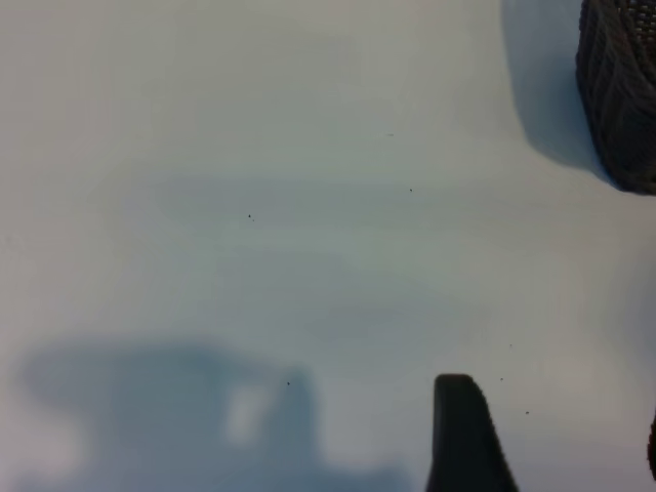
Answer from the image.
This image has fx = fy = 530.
How far does the camera sit from the spot at <522, 53>? I need it in millimeters.
Answer:
382 mm
How far does the camera sit from the spot at <118, 96>? I need it in millimeters.
Answer:
330 mm
How far does the camera sit from the spot at <328, 181>? I need it in millimeters.
Answer:
312 mm
